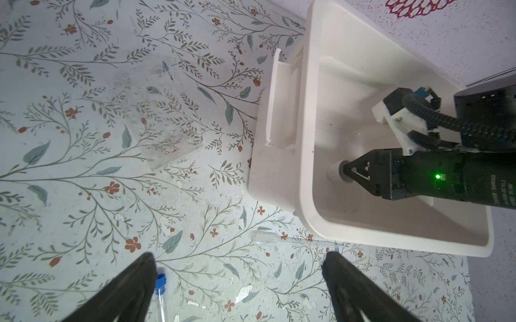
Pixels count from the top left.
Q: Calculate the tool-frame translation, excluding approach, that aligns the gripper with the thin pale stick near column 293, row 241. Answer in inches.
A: 3.7 in right / 7.3 in down
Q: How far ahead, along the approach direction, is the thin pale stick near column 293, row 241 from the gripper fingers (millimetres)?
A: 167 mm
